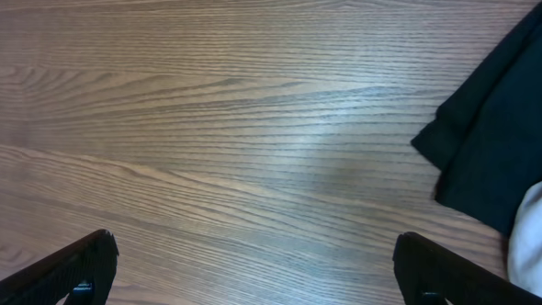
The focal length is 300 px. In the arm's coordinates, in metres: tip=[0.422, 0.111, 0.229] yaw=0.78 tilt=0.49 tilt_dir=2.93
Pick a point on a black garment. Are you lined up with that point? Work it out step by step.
Black garment: at (484, 141)
Spot straight below the gripper: (316, 165)
Error right in the picture ≈ 0.148 m
Error up in the picture ≈ 0.030 m
Picture right, in the arm's axes = (cos(yaw), sin(yaw)) = (cos(0.78), sin(0.78)) = (0.711, 0.703)
Picture up, in the arm's axes = (-sin(yaw), cos(yaw)) = (-0.703, 0.711)
Move = error right · picture right + error up · picture up = 0.148 · (0.711, 0.703) + 0.030 · (-0.703, 0.711) = (0.084, 0.125) m
New position = tip + move = (0.422, 0.111) + (0.084, 0.125) = (0.506, 0.236) m
Length of the move = √(0.084² + 0.125²) = 0.151 m
Lined up (within 0.02 m)? 0.151 ≥ 0.02, so no
